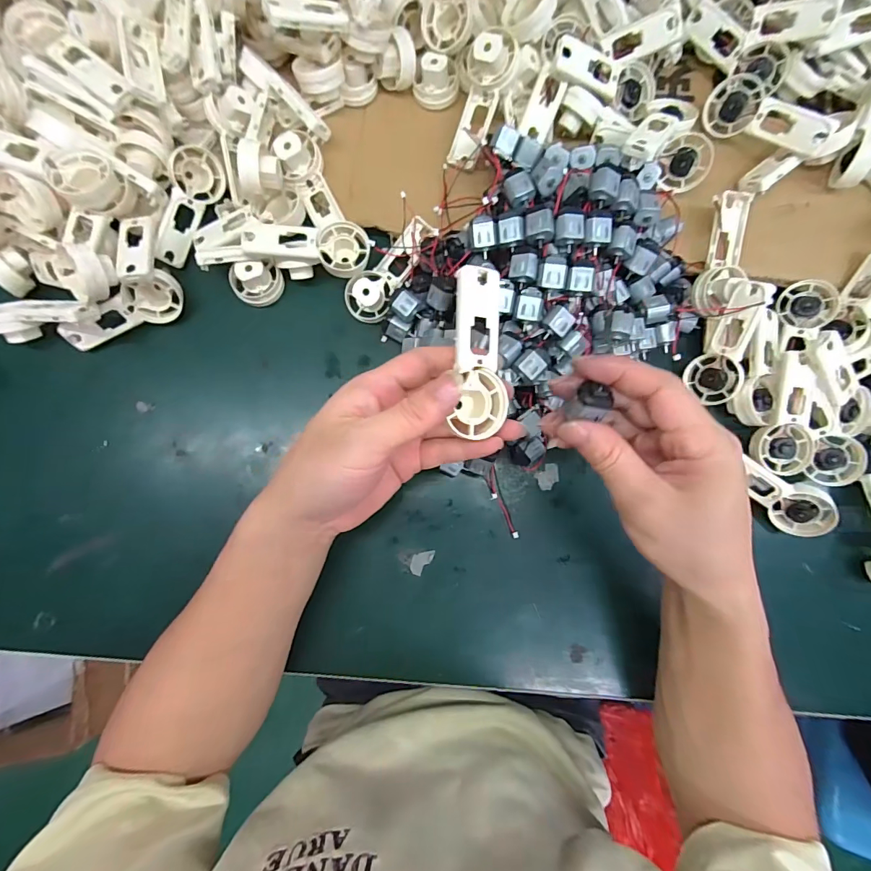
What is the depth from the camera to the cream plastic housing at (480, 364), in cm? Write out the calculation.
Edges: (487, 267), (476, 441)
Physical size across the line of sight: about 10.0 cm
Apparent size = sqrt((487 - 476)^2 + (441 - 267)^2) = 174 px
Focal length: about 420 px
Depth = focal length * physical size / apparent size = 420 * 10.0 / 174 = 24.1 cm
